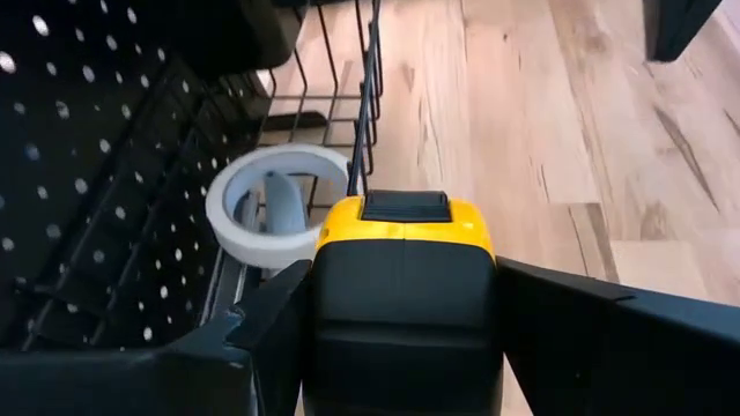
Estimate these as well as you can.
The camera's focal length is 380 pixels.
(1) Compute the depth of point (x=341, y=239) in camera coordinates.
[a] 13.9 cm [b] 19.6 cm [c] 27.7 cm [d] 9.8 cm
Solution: d
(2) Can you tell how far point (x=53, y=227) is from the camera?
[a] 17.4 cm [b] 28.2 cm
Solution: a
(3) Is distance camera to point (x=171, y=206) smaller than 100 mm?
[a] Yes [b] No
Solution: b
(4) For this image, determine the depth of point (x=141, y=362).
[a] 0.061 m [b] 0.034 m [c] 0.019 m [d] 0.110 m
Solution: b
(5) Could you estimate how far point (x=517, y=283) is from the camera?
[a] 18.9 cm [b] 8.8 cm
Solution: b
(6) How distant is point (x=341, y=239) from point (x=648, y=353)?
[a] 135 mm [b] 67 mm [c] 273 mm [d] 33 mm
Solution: b
